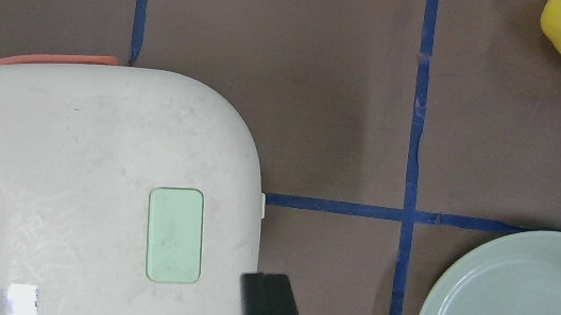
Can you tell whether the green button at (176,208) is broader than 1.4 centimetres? yes
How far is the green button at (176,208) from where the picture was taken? Estimated at 23.3 centimetres.
